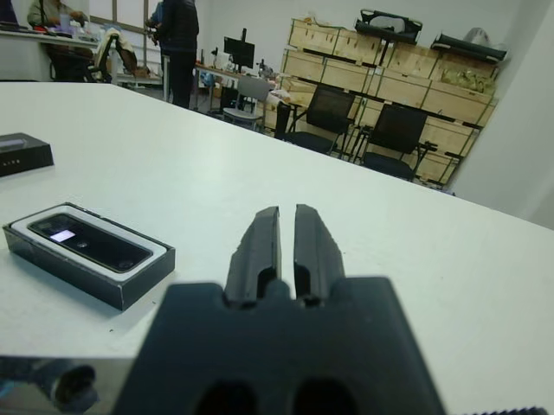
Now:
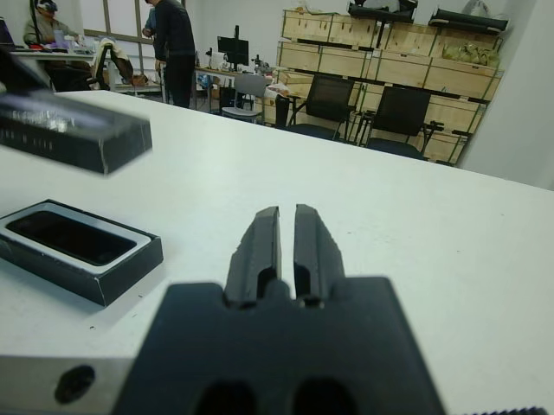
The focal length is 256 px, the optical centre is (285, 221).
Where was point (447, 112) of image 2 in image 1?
[442, 134]
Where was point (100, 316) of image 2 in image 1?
[119, 320]
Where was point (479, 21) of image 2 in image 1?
[479, 49]
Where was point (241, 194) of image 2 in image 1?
[245, 206]
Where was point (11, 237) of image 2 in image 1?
[34, 238]
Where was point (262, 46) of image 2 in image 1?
[268, 51]
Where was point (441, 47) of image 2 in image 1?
[440, 71]
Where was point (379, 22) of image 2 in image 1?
[384, 41]
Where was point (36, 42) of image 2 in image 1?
[40, 24]
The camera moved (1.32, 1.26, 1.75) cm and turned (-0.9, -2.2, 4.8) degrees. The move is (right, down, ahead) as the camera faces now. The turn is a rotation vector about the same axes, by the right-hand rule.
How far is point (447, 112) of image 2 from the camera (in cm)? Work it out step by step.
Match in image 1: (442, 134)
Lens distortion: small
With the camera's turn undone = (442, 134) rotated by (0.9, 2.2, -4.8) degrees = (449, 114)
Parallax in x = 449 - 447 = 2 px, too small to triangulate
Estimated depth ≈ 254.5 cm
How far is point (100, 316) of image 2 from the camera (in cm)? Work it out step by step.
Match in image 1: (119, 320)
Lens distortion: small
With the camera's turn undone = (119, 320) rotated by (0.9, 2.2, -4.8) degrees = (142, 326)
Parallax in x = 142 - 100 = 42 px
Pixels from centre = 142 - 285 = -143 px
Depth = (focal length · move right - pixels from centre · move ahead) / parallax = (256 · 1.32 - (-143) · 1.75) / 42 = (337.92 - (-250.25)) / 42 = 588.17 / 42 = 14.0 cm
